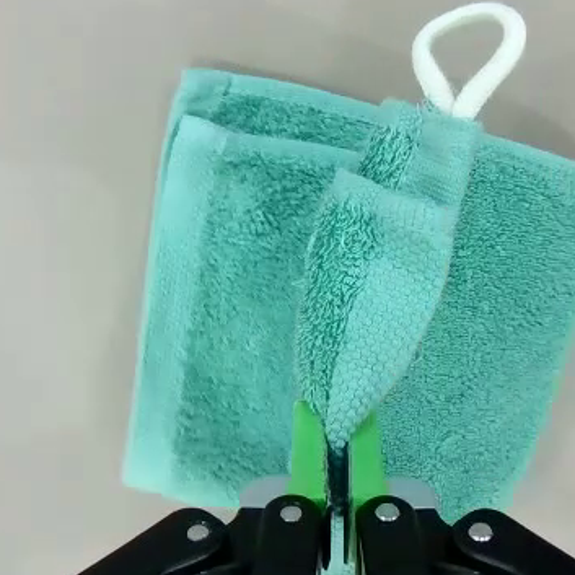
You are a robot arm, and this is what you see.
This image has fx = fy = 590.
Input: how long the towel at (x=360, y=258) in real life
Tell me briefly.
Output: I'd put the towel at (x=360, y=258) at 6.7 inches.
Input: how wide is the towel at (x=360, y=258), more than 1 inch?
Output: yes
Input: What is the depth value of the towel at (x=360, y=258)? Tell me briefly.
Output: About 4.9 inches from the camera.
